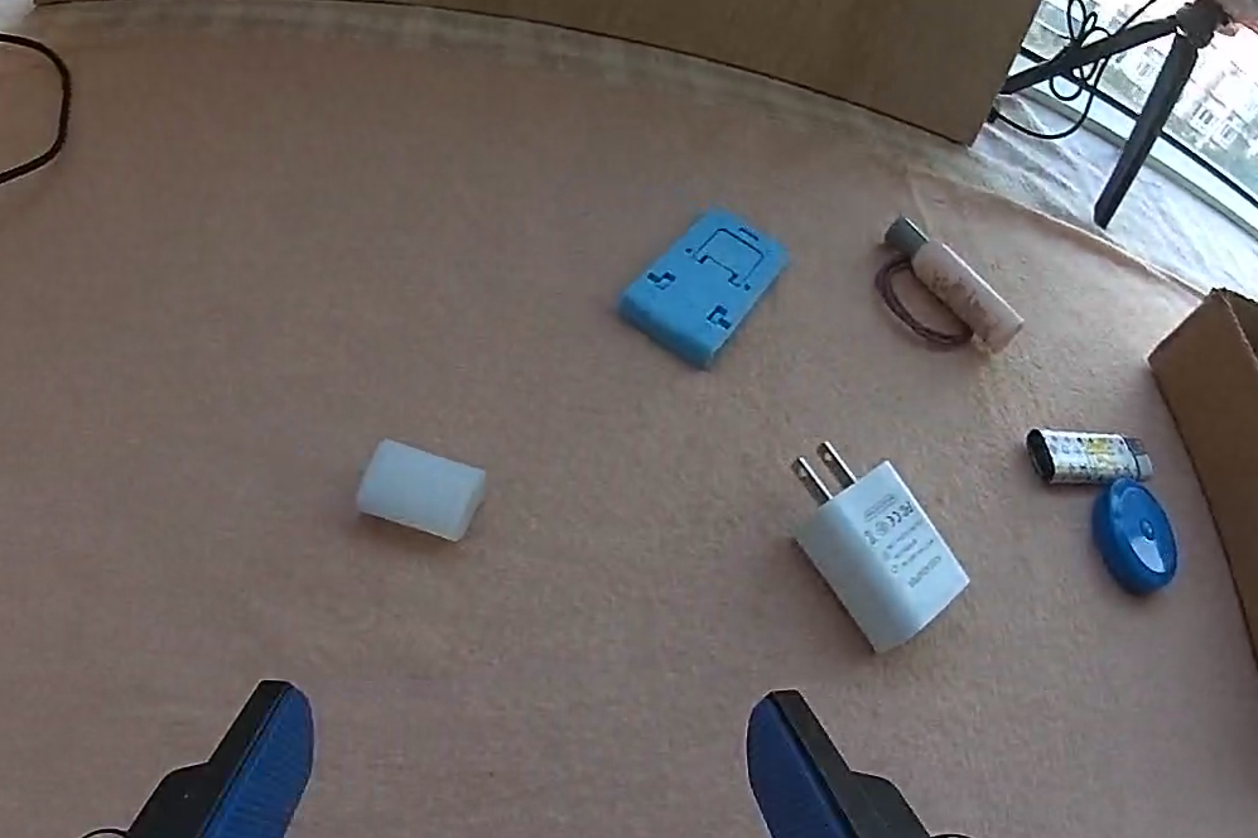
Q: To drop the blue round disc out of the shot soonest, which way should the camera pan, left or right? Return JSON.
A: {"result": "left"}
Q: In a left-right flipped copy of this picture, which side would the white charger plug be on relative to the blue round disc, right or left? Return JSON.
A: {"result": "right"}
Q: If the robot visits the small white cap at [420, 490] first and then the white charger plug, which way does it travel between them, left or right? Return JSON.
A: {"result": "right"}
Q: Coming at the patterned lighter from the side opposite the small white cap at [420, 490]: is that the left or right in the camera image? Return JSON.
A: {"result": "right"}
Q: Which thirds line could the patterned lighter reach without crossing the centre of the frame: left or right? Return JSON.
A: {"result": "right"}
